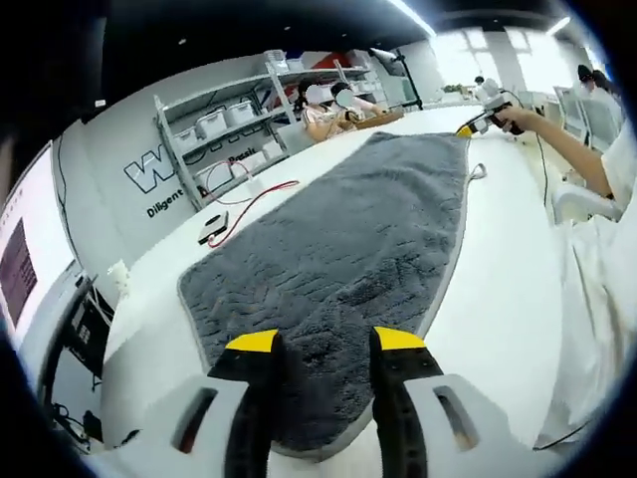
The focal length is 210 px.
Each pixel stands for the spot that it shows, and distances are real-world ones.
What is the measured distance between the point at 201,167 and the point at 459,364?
2.880 meters

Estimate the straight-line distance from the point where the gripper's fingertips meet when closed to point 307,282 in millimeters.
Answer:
63

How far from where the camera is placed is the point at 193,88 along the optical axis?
190.4 cm

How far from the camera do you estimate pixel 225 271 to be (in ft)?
0.836

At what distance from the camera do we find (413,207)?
0.224 meters

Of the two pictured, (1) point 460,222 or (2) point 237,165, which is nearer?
(1) point 460,222

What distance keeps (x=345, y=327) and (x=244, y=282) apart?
0.446 feet

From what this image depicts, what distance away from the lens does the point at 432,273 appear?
14.1cm

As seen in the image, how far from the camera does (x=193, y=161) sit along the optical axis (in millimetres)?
2171

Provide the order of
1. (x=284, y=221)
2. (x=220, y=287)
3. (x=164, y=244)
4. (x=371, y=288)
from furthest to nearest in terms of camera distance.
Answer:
(x=164, y=244) → (x=284, y=221) → (x=220, y=287) → (x=371, y=288)

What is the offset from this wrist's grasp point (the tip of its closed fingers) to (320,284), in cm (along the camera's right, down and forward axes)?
(0.2, -1.1, 5.3)

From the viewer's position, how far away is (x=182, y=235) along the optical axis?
62.4 cm

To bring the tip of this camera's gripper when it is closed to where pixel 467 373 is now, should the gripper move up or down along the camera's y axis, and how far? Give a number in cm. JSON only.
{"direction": "down", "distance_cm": 2.2}

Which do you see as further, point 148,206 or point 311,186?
point 148,206

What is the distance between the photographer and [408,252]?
6.65 inches

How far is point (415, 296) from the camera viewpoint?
131 mm

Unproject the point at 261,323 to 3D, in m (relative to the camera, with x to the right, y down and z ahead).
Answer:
(-0.050, 0.071, 0.159)

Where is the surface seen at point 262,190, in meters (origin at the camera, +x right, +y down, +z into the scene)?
(-0.162, -0.127, 0.544)

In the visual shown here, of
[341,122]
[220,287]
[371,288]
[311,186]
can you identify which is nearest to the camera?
[371,288]

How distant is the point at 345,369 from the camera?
106 millimetres

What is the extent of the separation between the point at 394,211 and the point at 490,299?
5.94 inches

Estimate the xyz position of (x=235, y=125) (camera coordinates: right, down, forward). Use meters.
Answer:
(-0.939, -1.210, 1.907)

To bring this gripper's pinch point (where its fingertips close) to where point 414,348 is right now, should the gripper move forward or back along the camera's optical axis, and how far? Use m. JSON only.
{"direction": "back", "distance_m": 0.043}

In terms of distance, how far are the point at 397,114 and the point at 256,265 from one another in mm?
1496

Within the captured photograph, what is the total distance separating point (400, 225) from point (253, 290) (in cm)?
16.4

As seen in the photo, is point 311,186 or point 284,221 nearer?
point 284,221

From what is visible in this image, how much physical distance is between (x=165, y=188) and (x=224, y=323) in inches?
103.22
